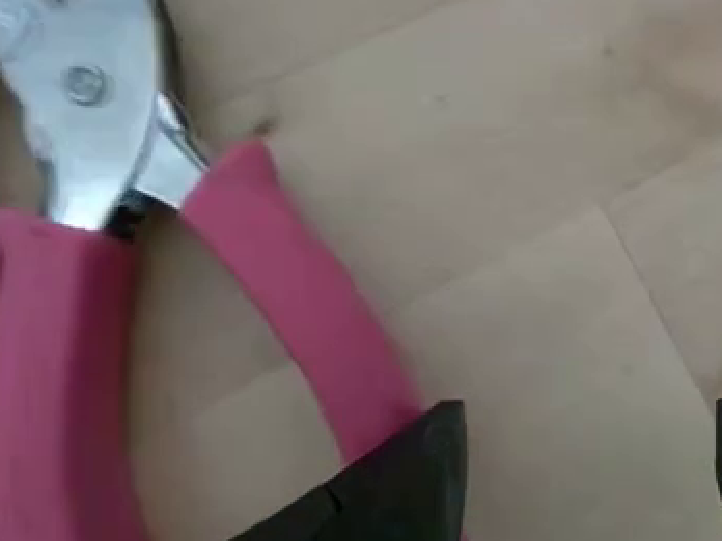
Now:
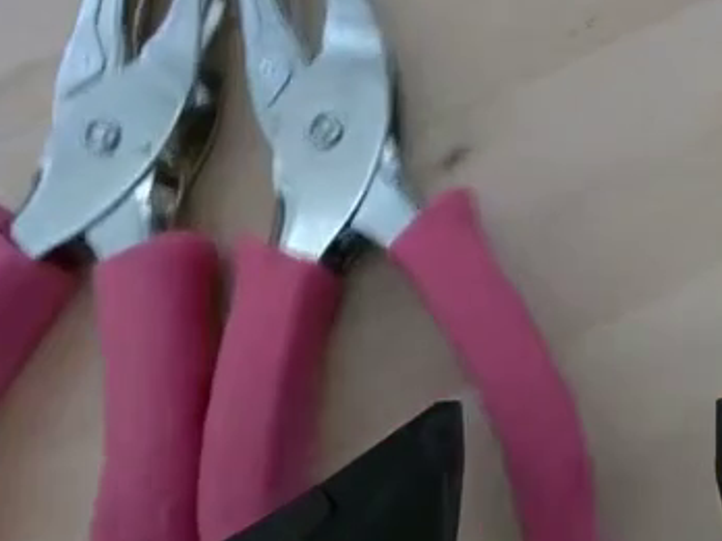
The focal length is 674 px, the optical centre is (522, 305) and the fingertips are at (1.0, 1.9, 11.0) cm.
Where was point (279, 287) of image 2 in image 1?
[54, 253]
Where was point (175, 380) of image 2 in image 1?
out of view
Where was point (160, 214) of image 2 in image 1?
out of view
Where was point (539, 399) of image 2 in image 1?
[372, 373]
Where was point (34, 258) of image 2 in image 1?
out of view
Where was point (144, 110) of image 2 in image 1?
out of view
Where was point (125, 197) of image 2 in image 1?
out of view
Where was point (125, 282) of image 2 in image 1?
out of view
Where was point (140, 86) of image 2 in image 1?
out of view
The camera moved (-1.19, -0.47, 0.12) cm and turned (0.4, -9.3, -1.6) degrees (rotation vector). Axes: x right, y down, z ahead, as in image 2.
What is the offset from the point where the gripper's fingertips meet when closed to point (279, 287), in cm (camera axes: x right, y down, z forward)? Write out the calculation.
In image 1: (54, 253)
Lens distortion: small
Without the rotation = (54, 253) rotated by (-0.4, 9.3, 1.6) degrees = (202, 252)
Parallax in x = 202 - 279 = -77 px
Pixels from centre = 202 - 522 = -320 px
Depth = (focal length * move right - pixels from centre * move ahead) / parallax = (674 * (-1.19) - (-320) * 0.12) / (-77) = (-802.06 - (-38.4)) / (-77) = -763.66 / (-77) = 9.9 cm
Right of the camera = (x - centre x) * depth / focal length = (279 - 522) * 9.9 / 674 = -3.6 cm
Down from the camera = (y - centre y) * depth / focal length = (287 - 305) * 9.9 / 674 = -0.3 cm
From the fingertips = (right, down, depth) - fingertips = (-3.6, -0.3, 9.9) - (1.0, 1.9, 11.0) = (-4.6, -2.2, -1.1) cm
Between the fingers? no
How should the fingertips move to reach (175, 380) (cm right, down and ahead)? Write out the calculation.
In image 1: out of view, so can't triangulate
Estimated depth ≈ 10.7 cm
Right of the camera = (x - centre x) * depth / focal length = (175 - 522) * 10.7 / 674 = -5.5 cm
Down from the camera = (y - centre y) * depth / focal length = (380 - 305) * 10.7 / 674 = 1.2 cm
From the fingertips = (right, down, depth) - fingertips = (-5.5, 1.2, 10.7) - (1.0, 1.9, 11.0) = (-6.5, -0.7, -0.3) cm
Between the fingers? no
